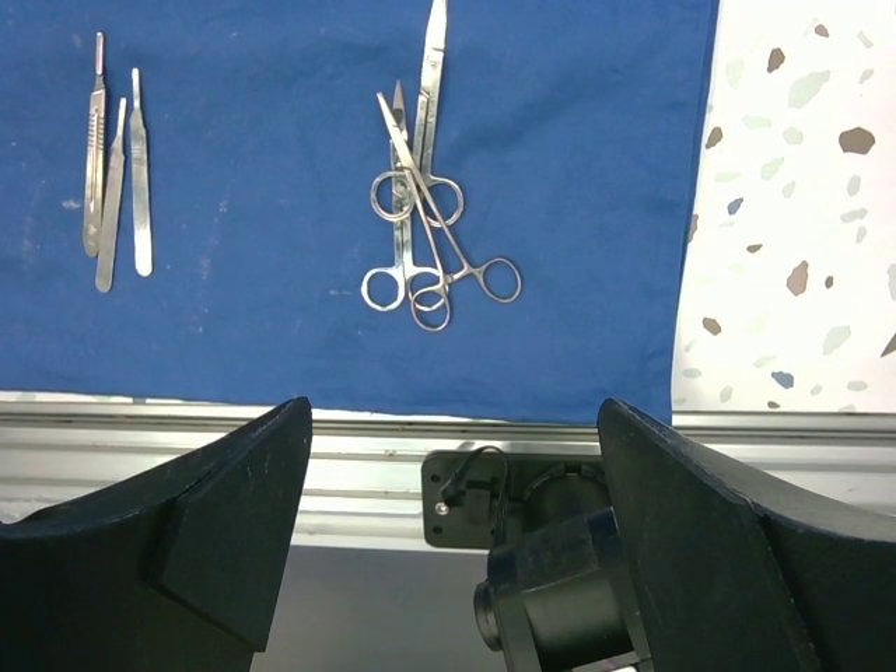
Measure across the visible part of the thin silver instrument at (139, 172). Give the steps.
True span ≈ 12.5 cm
Edge pixels: (135, 69), (144, 276)
Span in the image = √((144 − 135)² + (276 − 69)²) = 207 px
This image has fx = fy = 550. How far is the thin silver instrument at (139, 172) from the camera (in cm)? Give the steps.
Distance = focal length × true span / span in the image = 550 × 12.5 / 207 = 33.2 cm
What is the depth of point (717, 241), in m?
0.327
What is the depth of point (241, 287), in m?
0.357
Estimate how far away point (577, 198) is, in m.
0.323
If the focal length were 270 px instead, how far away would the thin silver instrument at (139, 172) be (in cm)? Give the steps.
Distance = focal length × true span / span in the image = 270 × 12.5 / 207 = 16.3 cm
